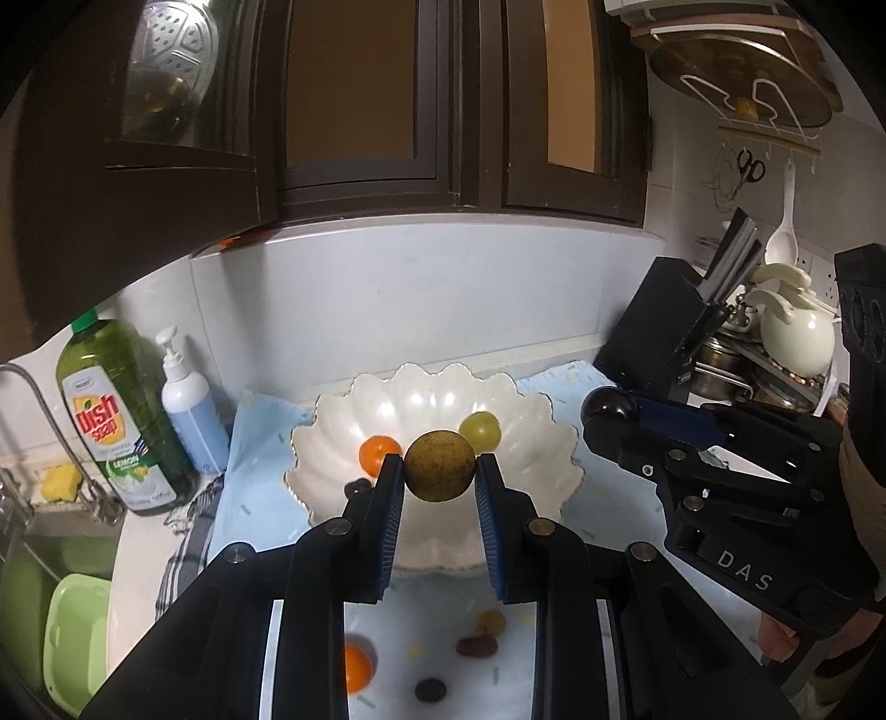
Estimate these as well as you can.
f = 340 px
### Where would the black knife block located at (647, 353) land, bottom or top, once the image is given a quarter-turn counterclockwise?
Top.

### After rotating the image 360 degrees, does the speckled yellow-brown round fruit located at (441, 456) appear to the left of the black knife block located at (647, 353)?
Yes.

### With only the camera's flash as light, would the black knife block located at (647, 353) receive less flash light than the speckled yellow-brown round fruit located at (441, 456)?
Yes.

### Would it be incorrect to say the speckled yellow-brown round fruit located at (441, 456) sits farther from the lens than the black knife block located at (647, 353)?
Yes.

